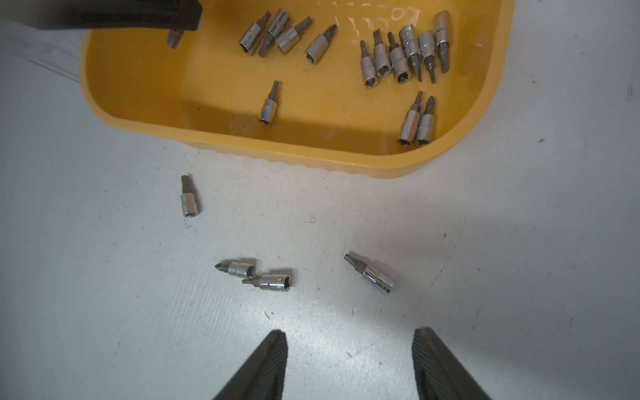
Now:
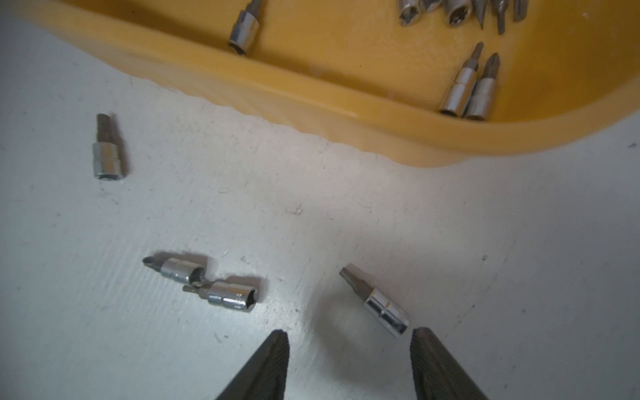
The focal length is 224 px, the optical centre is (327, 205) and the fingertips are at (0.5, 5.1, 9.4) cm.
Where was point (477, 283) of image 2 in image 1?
[442, 253]
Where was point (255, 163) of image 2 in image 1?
[281, 192]
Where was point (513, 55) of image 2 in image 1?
[443, 95]
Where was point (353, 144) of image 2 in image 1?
[344, 171]
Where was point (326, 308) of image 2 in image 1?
[338, 284]
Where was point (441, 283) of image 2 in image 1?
[416, 256]
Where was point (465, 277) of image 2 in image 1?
[433, 250]
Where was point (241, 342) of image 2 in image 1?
[283, 316]
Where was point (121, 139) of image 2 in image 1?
[196, 189]
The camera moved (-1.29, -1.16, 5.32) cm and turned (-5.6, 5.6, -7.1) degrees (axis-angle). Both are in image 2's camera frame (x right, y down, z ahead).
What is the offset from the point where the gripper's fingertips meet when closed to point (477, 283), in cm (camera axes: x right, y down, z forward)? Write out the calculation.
Same point in image 1: (442, 253)
Lens distortion: small
With the camera's turn undone = (442, 253) rotated by (5.6, -5.6, 7.1) degrees = (409, 241)
Shift in x = 409 - 477 = -68 px
Pixels from centre = 409 - 327 = 82 px
Depth = (focal length · move right - pixels from centre · move ahead) / shift = (224 · (-1.29) - 82 · 5.32) / (-68) = (-288.96 - 436.24) / (-68) = -725.2 / (-68) = 10.7 cm
Right of the camera ≈ 7.1 cm
Down from the camera ≈ 3.4 cm
From the fingertips = (right, down, depth) - fingertips = (7.1, 3.4, 10.7) - (0.5, 5.1, 9.4) = (6.6, -1.7, 1.3) cm
Between the fingers? no
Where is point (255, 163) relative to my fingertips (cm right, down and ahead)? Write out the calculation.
Same point in image 1: (281, 192)
Lens distortion: small
With the camera's turn undone = (281, 192) rotated by (5.6, -5.6, 7.1) degrees = (260, 162)
Shift in x = 260 - 255 = 5 px, too small to triangulate
Estimated depth ≈ 12.0 cm
Right of the camera ≈ -3.9 cm
Down from the camera ≈ -2.1 cm
From the fingertips = (right, down, depth) - fingertips = (-3.9, -2.1, 12.0) - (0.5, 5.1, 9.4) = (-4.4, -7.2, 2.6) cm
Between the fingers? no
